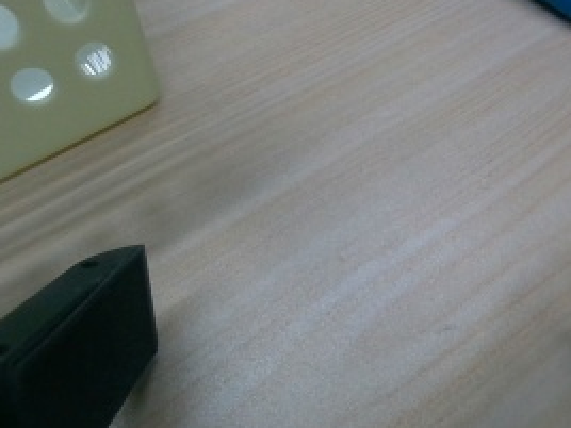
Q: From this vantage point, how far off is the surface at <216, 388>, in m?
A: 0.093 m from the camera.
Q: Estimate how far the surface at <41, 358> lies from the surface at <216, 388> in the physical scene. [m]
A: 0.042 m or so.
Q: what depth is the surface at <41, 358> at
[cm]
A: The depth is 5.9 cm.
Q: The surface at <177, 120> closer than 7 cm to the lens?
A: no
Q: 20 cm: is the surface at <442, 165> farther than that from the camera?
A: no
